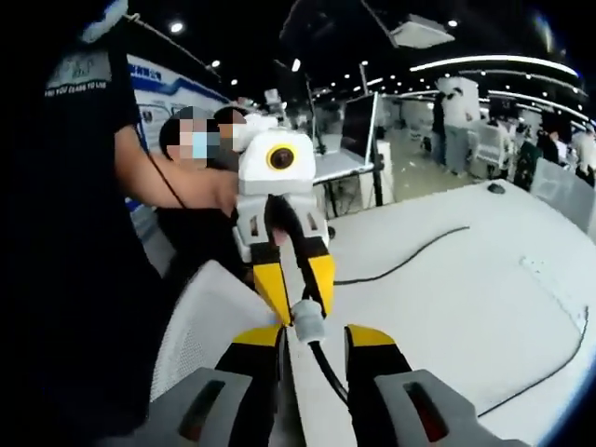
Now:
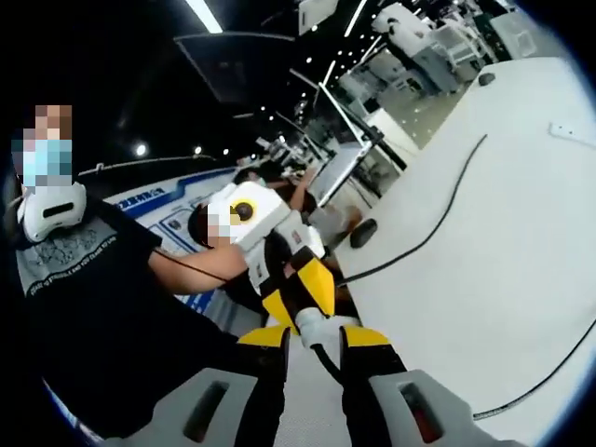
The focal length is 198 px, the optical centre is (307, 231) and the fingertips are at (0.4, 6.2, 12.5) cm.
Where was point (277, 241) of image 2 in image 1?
[285, 210]
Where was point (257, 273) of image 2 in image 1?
[250, 228]
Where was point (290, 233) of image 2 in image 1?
[304, 212]
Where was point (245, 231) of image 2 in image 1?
[263, 177]
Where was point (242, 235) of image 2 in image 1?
[256, 178]
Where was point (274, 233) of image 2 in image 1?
[282, 199]
